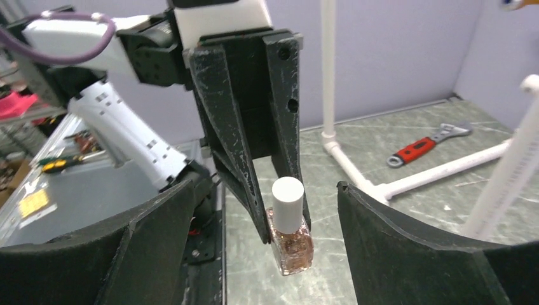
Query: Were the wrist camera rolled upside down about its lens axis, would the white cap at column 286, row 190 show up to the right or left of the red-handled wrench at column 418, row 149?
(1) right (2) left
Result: 1
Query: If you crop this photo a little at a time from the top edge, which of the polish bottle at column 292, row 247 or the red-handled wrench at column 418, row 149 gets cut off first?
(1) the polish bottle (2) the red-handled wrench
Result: 2
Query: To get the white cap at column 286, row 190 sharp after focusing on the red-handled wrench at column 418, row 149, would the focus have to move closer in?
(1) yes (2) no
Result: 1
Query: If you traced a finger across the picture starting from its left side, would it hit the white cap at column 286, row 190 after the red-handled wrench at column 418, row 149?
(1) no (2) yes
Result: 1
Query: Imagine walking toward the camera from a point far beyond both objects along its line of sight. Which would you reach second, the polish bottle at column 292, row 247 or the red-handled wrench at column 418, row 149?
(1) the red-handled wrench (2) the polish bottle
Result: 2
